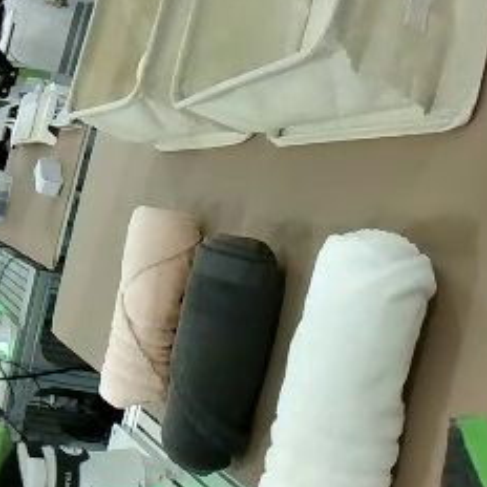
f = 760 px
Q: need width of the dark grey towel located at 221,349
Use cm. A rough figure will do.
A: 8 cm.
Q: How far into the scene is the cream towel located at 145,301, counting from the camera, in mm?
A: 797 mm.
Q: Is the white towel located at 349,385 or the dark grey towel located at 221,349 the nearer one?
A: The white towel.
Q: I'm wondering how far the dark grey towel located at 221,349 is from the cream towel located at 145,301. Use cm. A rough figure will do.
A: 19 cm.
